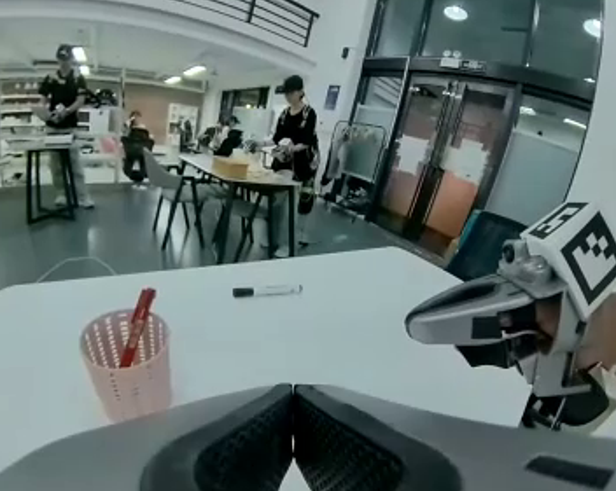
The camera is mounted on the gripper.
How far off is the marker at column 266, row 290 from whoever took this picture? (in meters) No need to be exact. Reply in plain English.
The camera is separated from the marker at column 266, row 290 by 0.54 meters.
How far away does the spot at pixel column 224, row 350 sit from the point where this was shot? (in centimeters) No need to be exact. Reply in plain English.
From the lens, the spot at pixel column 224, row 350 is about 37 centimeters away.
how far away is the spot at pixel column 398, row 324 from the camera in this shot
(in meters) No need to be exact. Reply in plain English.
The spot at pixel column 398, row 324 sits 0.54 meters from the camera.
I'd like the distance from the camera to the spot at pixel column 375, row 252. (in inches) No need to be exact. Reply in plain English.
Along the camera's viewing axis, the spot at pixel column 375, row 252 is 37 inches out.
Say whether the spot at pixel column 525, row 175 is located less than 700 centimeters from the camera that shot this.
Yes
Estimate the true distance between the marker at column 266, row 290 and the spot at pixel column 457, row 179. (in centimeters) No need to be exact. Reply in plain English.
The segment joining the marker at column 266, row 290 and the spot at pixel column 457, row 179 has a length of 374 centimeters.
